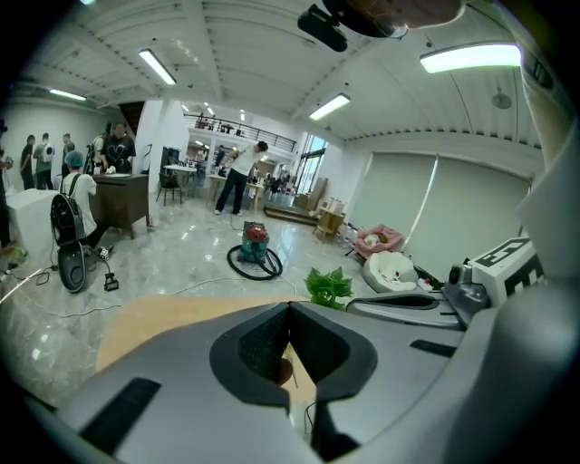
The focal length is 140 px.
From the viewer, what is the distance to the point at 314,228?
3784 millimetres

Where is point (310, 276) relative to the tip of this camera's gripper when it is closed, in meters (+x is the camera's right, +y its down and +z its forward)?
(0.075, 0.114, 0.414)

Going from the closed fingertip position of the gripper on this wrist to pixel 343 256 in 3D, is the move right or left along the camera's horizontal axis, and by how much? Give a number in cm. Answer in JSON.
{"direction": "right", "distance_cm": 107.2}

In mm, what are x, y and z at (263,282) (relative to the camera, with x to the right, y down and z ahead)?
(-276, 510, 1405)

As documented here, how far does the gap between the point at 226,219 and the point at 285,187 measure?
14.203 feet

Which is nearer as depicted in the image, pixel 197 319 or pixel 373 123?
pixel 197 319

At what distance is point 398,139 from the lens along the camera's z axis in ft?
7.172

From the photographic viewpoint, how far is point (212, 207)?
117.72 inches

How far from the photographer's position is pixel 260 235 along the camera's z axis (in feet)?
5.038

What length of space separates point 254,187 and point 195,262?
242.6 cm

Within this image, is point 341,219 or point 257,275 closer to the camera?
point 257,275

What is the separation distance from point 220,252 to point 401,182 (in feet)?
11.863

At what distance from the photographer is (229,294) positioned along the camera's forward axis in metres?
1.129

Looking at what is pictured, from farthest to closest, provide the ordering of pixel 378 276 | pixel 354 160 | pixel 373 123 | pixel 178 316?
pixel 354 160
pixel 373 123
pixel 378 276
pixel 178 316

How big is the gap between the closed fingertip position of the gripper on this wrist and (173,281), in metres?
1.437

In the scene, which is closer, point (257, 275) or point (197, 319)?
point (197, 319)

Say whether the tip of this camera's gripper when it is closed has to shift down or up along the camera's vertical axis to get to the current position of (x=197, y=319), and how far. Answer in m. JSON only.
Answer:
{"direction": "down", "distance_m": 0.292}

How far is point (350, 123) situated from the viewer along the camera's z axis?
8.677ft

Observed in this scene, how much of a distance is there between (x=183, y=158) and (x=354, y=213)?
6669 mm

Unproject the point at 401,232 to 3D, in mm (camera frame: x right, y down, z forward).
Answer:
(2251, -41, 2327)

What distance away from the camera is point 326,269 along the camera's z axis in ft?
6.663

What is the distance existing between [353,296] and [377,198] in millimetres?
2490

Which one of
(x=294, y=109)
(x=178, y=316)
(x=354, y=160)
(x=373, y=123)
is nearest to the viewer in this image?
(x=178, y=316)

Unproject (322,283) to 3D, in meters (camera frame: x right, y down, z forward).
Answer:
(0.124, 0.184, 0.493)

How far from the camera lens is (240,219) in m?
2.838

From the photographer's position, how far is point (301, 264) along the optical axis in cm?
198.3

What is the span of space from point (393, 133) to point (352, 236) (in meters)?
2.617
